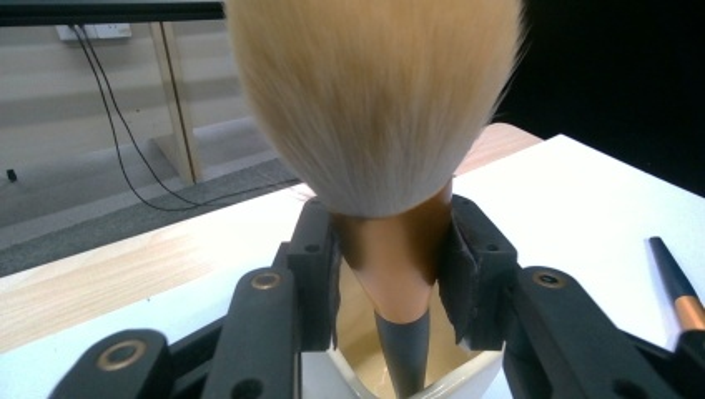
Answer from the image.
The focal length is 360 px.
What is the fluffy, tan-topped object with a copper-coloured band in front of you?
A makeup brush
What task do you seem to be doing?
Putting a brush into or taking it out of a cup
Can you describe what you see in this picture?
A black gripper holds a fluffy makeup brush upright over a cream cup on a white surface, with another dark and copper-coloured object lying to the right and black cables in the background.
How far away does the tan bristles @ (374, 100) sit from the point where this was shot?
55 millimeters
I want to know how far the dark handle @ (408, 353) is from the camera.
104 millimeters
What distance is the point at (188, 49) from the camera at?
1189 millimeters
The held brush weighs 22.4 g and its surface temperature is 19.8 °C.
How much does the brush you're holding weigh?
The brush I'm holding weighs 22.4 g.
